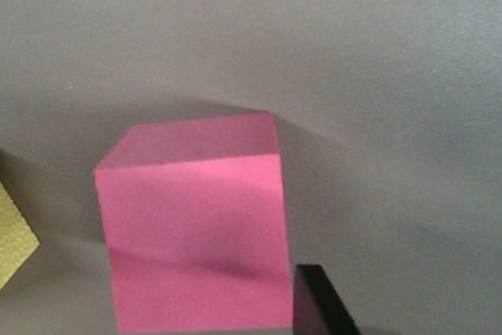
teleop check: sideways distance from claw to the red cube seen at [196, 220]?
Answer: 0.018 meters right.
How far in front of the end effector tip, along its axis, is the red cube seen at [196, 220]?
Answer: Estimated 0.008 meters.
